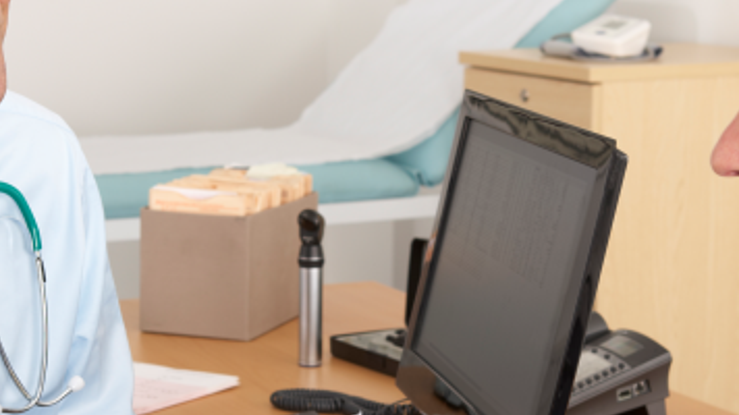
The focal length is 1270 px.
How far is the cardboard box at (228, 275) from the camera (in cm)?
209.6
